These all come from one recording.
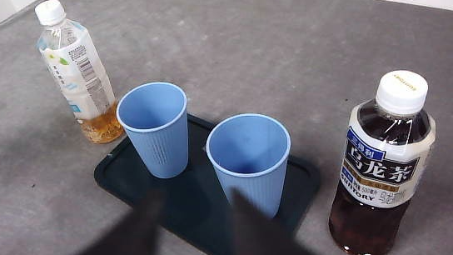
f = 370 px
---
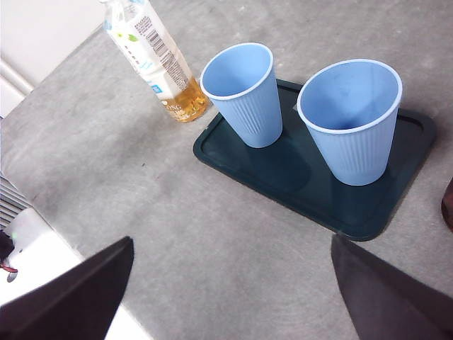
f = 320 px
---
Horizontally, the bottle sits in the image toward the left.
